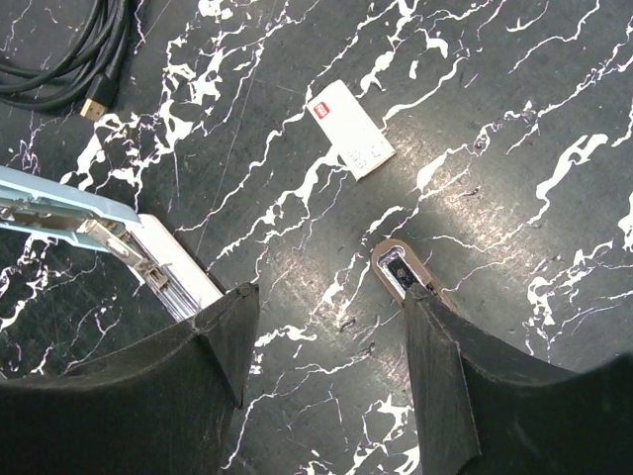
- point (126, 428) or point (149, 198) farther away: Point (149, 198).
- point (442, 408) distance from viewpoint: 9 centimeters.
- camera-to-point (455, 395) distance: 8 centimeters.
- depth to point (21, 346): 35 centimeters.
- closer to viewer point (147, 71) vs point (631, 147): Point (631, 147).
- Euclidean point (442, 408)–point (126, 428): 6 centimeters.
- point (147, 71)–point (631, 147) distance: 32 centimeters.
